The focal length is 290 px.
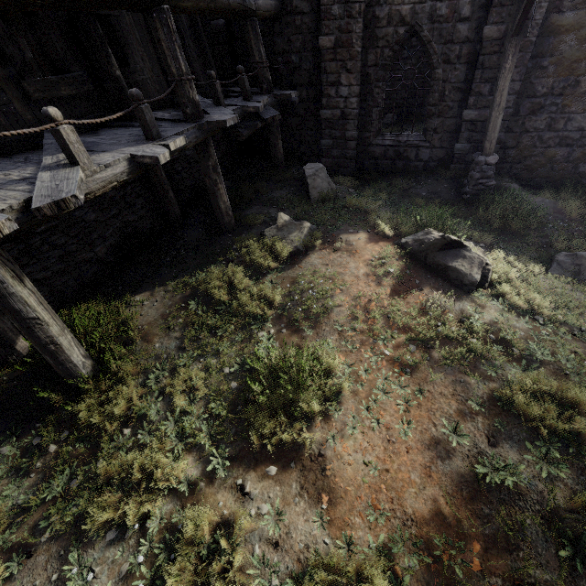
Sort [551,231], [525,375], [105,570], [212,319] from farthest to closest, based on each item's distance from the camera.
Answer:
[551,231], [212,319], [525,375], [105,570]

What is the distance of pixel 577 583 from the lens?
8.52ft

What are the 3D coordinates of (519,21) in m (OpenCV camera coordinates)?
(5.09, -6.10, 6.58)

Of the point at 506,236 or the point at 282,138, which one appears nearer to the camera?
the point at 506,236

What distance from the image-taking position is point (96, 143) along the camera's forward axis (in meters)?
5.22

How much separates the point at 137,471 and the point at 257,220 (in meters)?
6.04

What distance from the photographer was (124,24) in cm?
698

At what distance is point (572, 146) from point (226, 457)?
13.1 metres

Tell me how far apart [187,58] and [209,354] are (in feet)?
30.4

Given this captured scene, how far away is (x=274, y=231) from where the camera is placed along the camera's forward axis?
691cm

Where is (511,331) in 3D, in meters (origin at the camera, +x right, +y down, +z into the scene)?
(3.26, 0.58, 4.38)

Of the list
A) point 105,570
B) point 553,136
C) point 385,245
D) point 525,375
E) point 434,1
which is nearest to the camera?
point 105,570

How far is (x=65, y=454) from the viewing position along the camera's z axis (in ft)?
12.9

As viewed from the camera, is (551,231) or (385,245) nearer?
(385,245)

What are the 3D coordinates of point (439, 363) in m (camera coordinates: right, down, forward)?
(2.11, 1.01, 4.21)

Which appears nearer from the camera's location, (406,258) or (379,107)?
(406,258)

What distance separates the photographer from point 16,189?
3768 millimetres

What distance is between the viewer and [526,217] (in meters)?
7.75

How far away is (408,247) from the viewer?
615 centimetres

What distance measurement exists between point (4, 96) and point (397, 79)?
19138mm

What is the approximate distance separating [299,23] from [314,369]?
36.8 feet

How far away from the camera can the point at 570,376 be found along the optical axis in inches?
153

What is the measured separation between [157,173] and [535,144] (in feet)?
38.5
